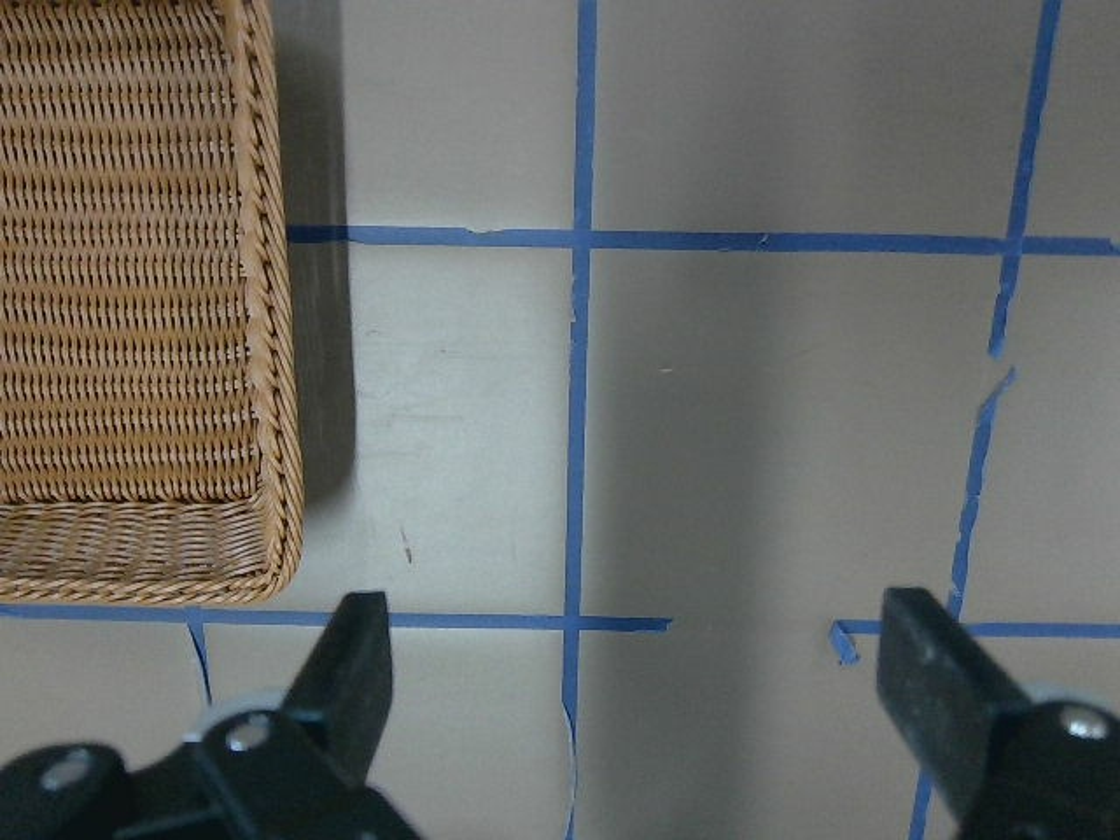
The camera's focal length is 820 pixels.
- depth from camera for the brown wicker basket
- That's 47.2 centimetres.
